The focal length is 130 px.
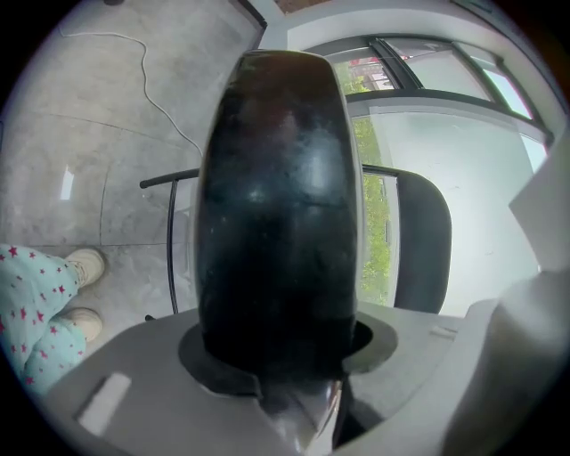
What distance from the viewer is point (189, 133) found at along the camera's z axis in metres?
0.474

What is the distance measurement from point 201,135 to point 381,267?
109.3 cm

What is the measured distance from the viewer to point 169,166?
16.89 inches

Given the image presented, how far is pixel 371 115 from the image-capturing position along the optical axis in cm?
56.0

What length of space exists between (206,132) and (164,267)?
0.668 m

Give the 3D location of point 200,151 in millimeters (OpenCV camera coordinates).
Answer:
(-406, -365, 529)

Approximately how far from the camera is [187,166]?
489 millimetres

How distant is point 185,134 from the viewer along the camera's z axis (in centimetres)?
46.1

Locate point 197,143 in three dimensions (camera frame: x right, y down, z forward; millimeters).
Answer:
(-426, -406, 515)

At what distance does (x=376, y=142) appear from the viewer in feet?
1.870

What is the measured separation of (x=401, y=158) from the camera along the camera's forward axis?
507 millimetres

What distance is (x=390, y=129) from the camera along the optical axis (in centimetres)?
52.1

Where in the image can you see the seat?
(422,245)
